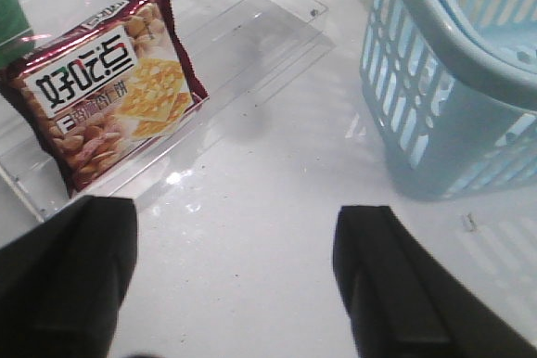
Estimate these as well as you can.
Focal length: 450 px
(1) Hey, how wide's the maroon cracker packet at (109, 96)?
(A) 96 millimeters
(B) 137 millimeters
Solution: (B) 137 millimeters
(2) how far away is the maroon cracker packet at (109, 96) from the camera in this shot
(A) 355 millimeters
(B) 589 millimeters
Solution: (A) 355 millimeters
